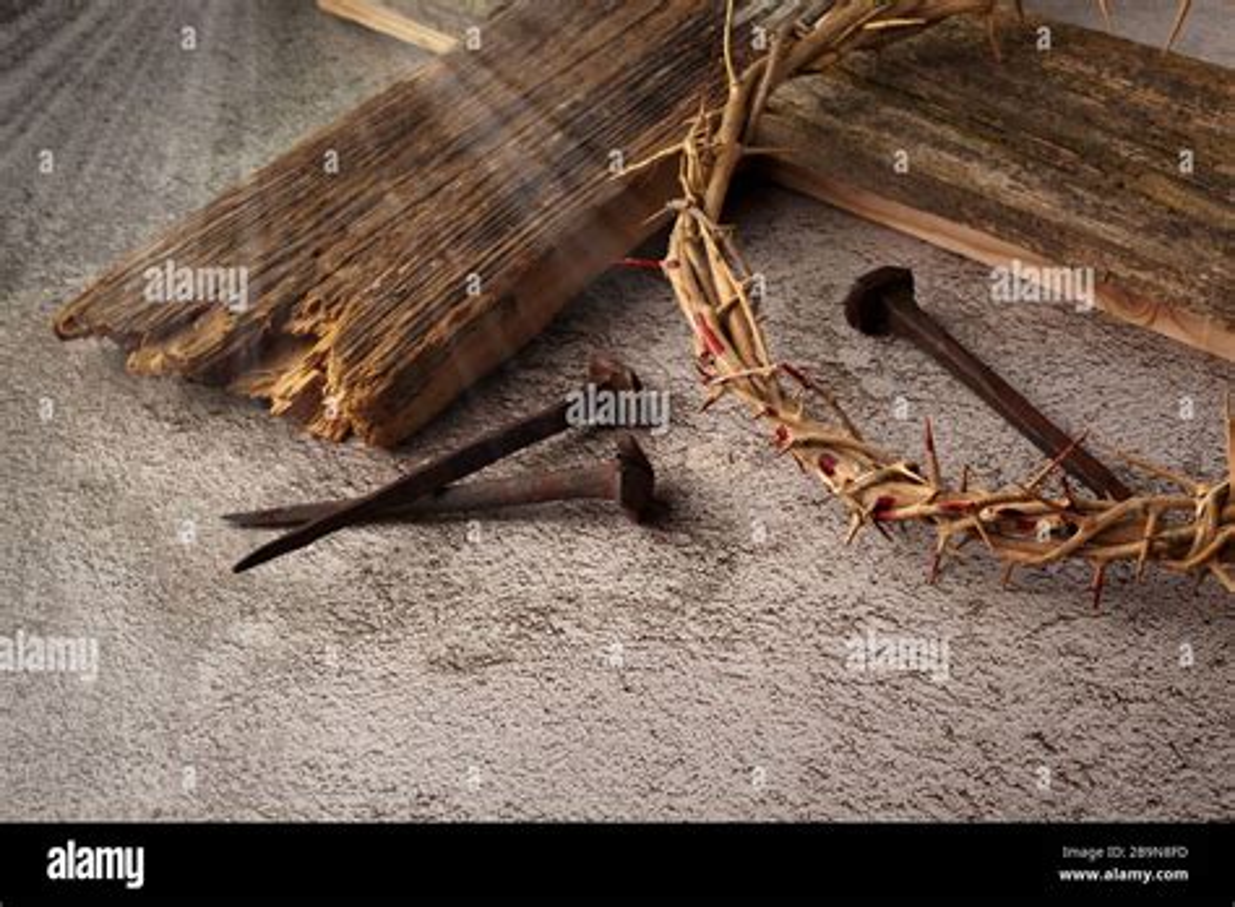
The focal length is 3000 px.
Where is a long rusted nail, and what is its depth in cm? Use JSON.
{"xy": [501, 493], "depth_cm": 103.0}
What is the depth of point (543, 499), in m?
1.027
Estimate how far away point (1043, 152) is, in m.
1.138
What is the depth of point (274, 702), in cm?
97.9
